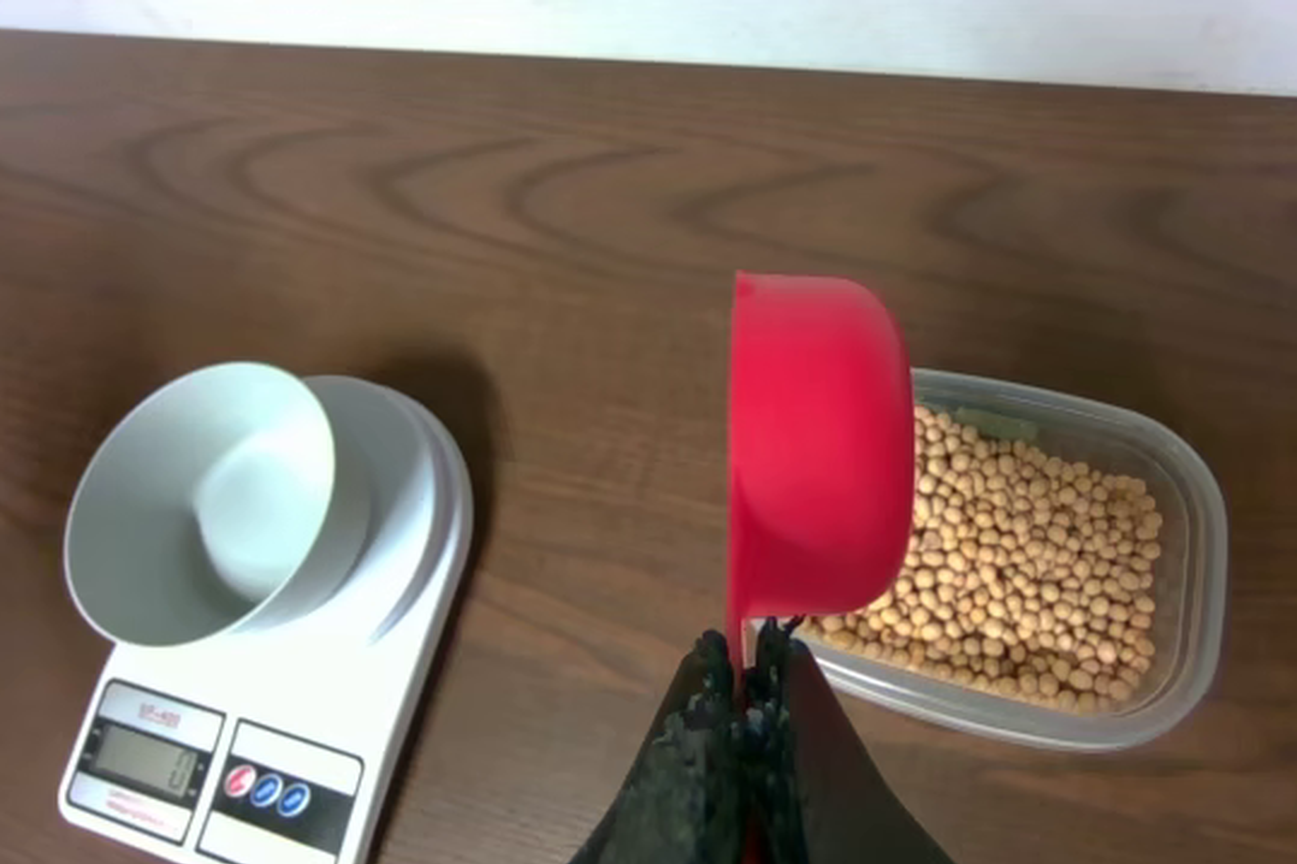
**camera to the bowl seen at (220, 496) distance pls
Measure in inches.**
14.2 in

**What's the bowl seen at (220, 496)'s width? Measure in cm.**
12.1 cm

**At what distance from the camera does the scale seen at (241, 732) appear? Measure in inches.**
13.3 in

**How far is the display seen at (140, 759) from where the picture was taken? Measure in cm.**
34.4 cm

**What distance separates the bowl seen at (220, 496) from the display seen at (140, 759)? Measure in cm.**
11.9 cm

